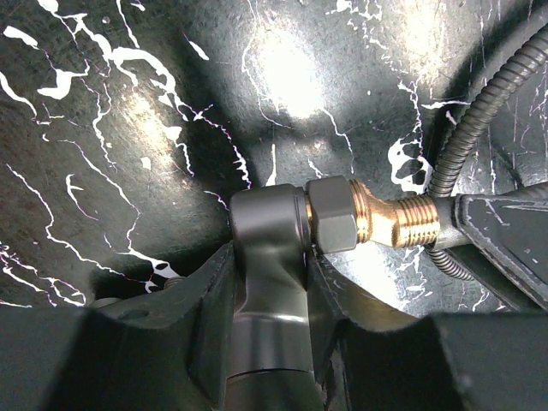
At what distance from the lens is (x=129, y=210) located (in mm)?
177

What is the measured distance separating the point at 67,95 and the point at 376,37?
144 mm

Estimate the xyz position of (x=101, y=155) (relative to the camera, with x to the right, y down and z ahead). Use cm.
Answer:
(-8.4, -2.6, 16.0)

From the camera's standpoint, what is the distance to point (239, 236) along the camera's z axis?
12.4 centimetres

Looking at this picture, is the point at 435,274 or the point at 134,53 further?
the point at 435,274

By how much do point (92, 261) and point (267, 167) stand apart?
0.369 feet

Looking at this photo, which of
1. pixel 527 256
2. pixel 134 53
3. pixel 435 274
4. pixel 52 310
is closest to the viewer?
pixel 52 310

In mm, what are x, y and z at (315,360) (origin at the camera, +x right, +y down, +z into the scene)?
(14, 53, 115)

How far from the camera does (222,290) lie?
0.349 ft

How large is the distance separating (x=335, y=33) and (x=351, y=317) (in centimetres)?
13.3

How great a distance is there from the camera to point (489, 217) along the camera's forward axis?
12.3cm

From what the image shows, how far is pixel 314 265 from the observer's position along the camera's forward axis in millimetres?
118

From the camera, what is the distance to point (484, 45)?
0.171 meters

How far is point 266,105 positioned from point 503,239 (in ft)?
0.380

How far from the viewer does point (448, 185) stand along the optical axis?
0.190m

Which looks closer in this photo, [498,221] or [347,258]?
[498,221]

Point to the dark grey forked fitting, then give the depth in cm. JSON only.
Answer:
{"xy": [499, 219], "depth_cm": 12.2}

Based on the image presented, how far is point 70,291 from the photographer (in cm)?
19.5

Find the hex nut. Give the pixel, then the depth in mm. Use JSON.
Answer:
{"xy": [332, 213], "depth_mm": 117}
